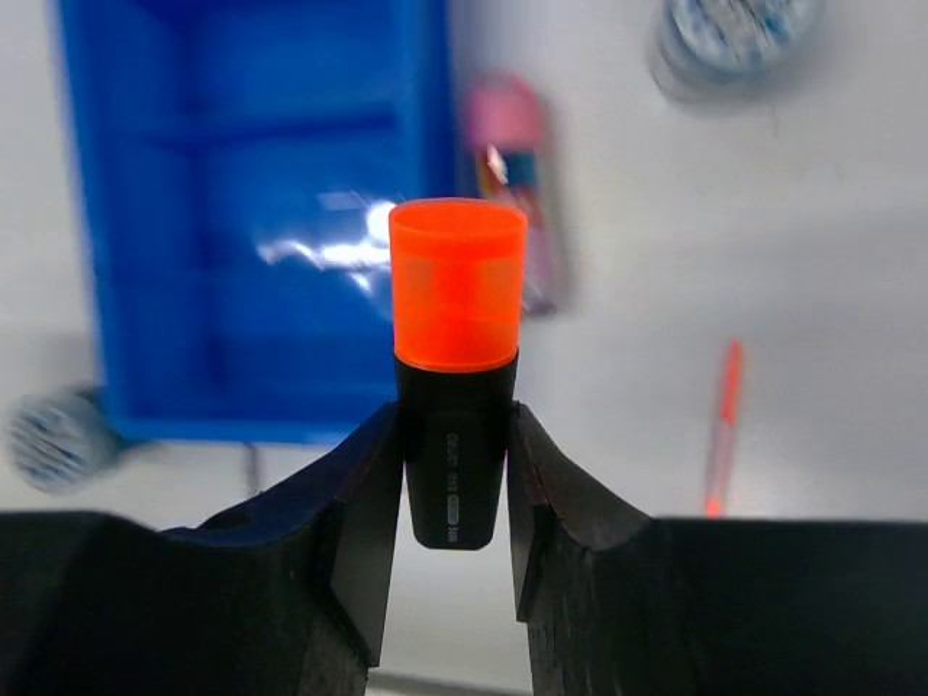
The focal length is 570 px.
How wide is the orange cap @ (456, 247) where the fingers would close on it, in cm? 2.6 cm.
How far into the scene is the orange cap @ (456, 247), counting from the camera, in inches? 4.1 in.
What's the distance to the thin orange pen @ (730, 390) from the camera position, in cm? 33.0 cm.
